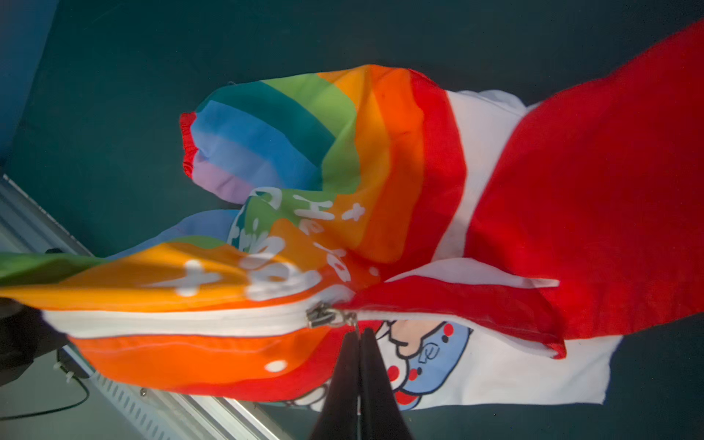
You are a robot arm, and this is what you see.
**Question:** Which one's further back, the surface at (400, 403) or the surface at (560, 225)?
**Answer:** My answer is the surface at (400, 403).

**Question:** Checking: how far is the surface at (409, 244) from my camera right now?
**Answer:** Maybe 21.5 cm.

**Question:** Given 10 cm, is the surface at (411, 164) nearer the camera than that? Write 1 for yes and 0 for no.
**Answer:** 0

